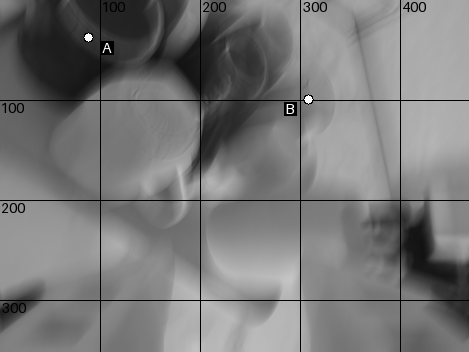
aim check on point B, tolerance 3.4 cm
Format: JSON {"value": false}
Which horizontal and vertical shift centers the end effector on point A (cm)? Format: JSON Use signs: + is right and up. {"right_cm": -9.3, "up_cm": 6.0}
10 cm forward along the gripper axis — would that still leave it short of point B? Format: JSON {"value": true}
